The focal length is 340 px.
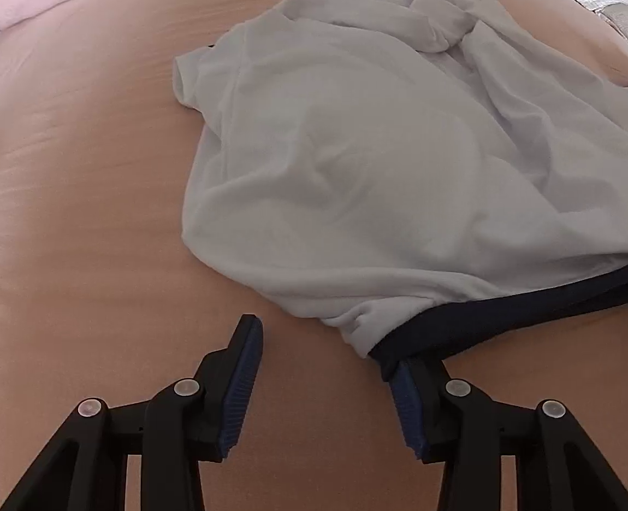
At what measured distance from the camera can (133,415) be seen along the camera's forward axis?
0.073m

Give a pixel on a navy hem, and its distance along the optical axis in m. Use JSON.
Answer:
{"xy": [515, 315], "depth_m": 0.100}

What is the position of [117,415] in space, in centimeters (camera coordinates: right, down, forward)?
(-5.2, 4.4, 7.2)

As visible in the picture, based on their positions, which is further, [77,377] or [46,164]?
[46,164]

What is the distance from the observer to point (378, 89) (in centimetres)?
14.1

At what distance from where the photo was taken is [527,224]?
0.110m

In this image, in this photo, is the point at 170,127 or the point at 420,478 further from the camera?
the point at 170,127

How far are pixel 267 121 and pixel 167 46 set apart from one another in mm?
208

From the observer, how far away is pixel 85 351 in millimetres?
129

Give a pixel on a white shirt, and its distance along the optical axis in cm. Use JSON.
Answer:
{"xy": [378, 168], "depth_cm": 12.4}

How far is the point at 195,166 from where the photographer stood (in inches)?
6.24

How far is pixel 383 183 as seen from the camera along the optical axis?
123 millimetres

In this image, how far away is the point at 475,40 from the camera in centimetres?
16.3

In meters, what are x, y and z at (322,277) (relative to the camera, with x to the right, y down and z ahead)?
(0.003, 0.008, 0.115)

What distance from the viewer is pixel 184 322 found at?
135mm

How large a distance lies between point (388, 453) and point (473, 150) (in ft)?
0.417

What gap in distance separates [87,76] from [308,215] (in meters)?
0.299

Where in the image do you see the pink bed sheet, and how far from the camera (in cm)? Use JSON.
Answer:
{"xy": [51, 244], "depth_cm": 15.7}

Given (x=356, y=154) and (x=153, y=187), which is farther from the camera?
(x=153, y=187)
